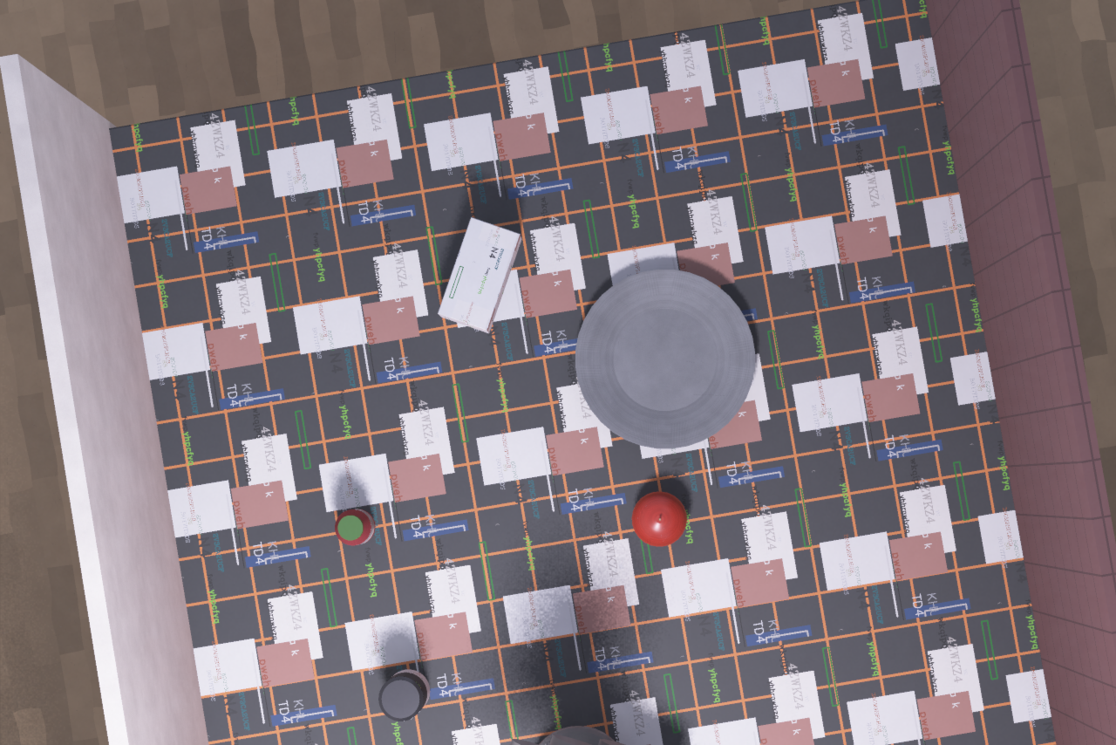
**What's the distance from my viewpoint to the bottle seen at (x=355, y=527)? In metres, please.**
3.30

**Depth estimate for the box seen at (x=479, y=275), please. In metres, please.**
3.34

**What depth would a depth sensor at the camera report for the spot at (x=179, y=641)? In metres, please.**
3.30

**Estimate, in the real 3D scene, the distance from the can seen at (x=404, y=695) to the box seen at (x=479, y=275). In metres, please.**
0.51

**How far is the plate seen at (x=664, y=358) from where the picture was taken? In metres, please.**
3.40

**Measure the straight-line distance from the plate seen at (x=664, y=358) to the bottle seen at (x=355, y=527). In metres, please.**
0.44

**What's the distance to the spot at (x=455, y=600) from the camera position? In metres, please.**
3.40

